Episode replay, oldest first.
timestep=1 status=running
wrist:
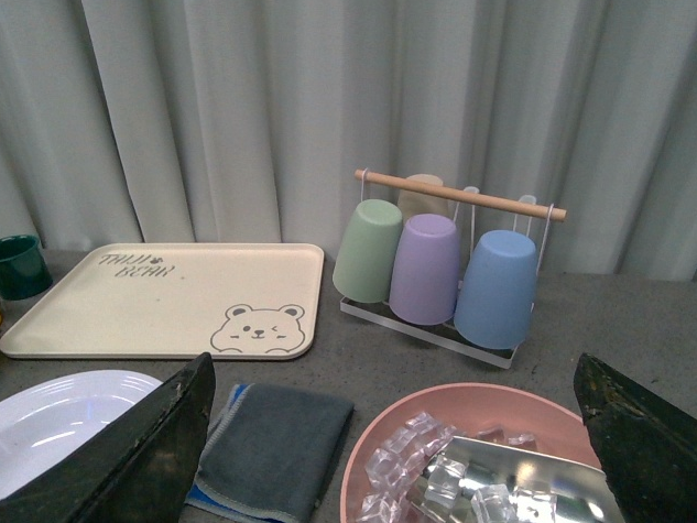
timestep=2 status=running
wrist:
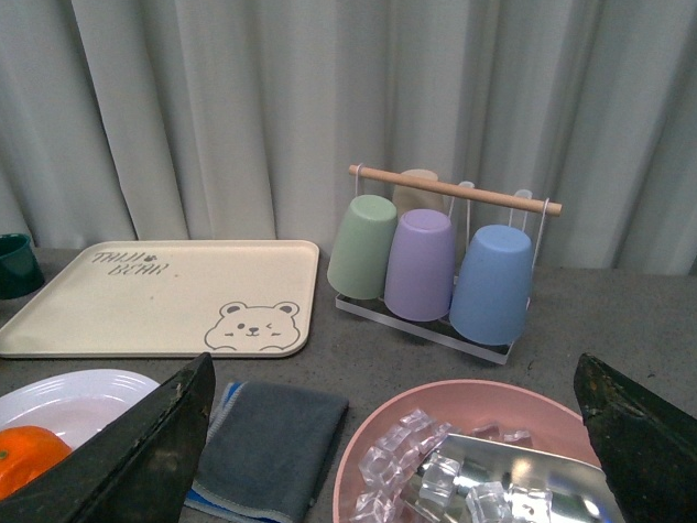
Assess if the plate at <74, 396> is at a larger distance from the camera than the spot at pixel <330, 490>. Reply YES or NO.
YES
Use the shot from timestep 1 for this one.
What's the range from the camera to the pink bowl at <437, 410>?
Close to 34.0 cm.
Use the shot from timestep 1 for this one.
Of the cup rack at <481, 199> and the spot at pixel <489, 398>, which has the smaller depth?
Closer: the spot at pixel <489, 398>
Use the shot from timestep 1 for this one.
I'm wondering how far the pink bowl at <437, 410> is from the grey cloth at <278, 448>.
That's roughly 14.9 cm.
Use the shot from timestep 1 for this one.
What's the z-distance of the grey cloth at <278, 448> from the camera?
Estimated at 38.7 cm.
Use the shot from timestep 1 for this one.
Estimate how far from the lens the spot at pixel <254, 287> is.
Its depth is about 64.0 cm.
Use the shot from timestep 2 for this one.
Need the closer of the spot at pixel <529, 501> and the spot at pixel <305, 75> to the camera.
The spot at pixel <529, 501> is nearer the lens.
